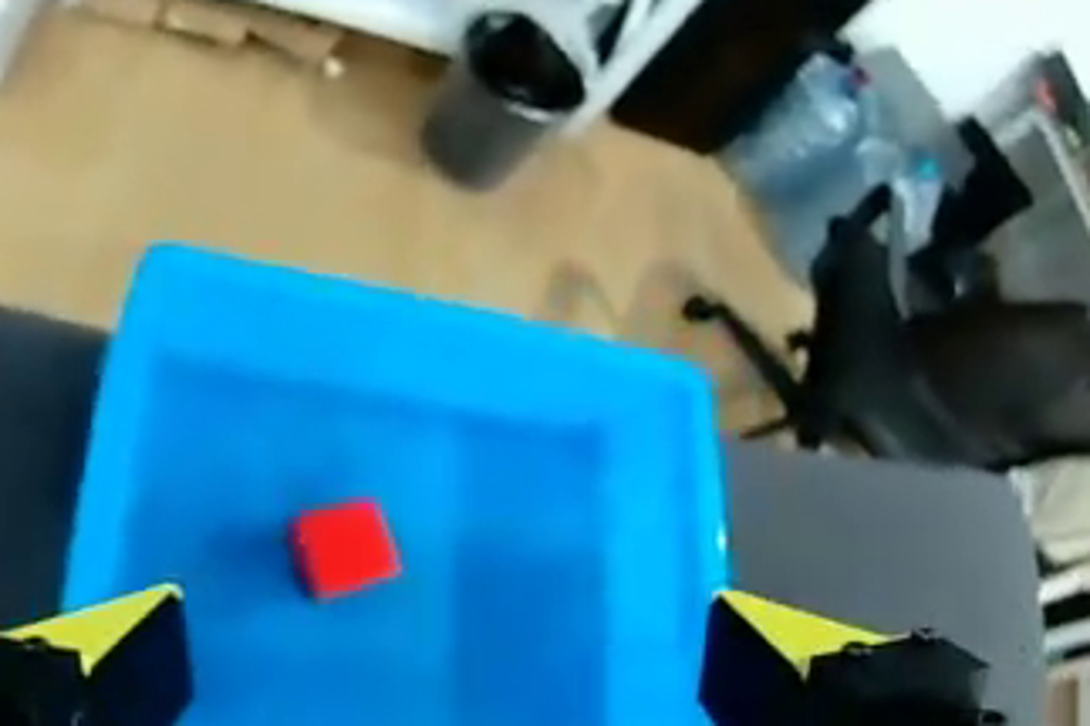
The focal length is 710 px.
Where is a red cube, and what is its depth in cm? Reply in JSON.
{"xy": [342, 541], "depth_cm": 24.1}
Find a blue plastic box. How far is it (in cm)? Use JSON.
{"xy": [538, 464], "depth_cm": 31.9}
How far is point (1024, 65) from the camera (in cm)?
161.5
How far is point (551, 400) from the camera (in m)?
0.31
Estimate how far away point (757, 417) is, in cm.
141.2
